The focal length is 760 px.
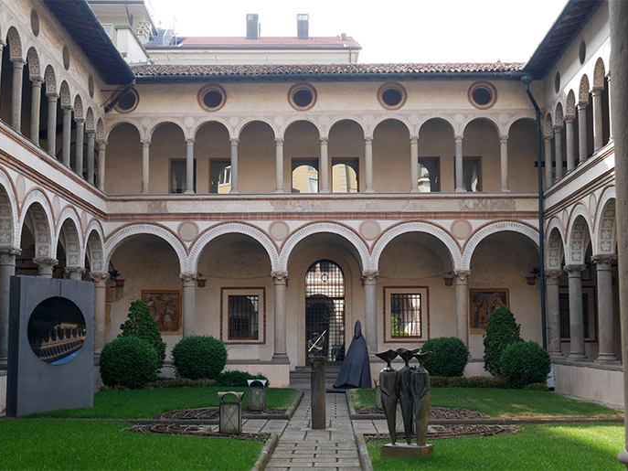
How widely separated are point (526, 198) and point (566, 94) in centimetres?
363

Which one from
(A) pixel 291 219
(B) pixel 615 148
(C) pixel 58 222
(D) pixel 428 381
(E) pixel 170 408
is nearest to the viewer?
(B) pixel 615 148

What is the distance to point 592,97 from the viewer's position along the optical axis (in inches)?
767

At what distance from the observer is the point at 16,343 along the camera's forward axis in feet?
44.9

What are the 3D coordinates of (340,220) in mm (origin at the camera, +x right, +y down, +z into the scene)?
(834, -460, 23970)

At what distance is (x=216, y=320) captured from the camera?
2729cm

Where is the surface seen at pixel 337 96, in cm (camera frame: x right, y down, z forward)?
(77, -448, 2456)

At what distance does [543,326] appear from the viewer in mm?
23622

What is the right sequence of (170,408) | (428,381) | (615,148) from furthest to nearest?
(170,408) > (428,381) > (615,148)

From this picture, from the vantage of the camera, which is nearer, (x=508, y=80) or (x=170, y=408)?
(x=170, y=408)

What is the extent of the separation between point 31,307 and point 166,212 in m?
10.3

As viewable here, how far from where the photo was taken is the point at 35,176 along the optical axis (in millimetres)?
18191

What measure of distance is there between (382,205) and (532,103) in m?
5.71

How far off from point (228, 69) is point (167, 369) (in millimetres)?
9846

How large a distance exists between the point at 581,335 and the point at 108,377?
13.2 m

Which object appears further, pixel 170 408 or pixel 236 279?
pixel 236 279

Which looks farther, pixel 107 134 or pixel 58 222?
pixel 107 134

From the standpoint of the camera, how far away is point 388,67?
963 inches

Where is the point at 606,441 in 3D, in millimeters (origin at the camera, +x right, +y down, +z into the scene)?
(4290, 3016, 11180)

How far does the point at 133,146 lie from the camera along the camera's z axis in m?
26.7

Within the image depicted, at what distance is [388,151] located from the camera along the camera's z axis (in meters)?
26.7

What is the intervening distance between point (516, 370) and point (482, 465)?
40.3 ft

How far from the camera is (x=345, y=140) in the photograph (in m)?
26.7
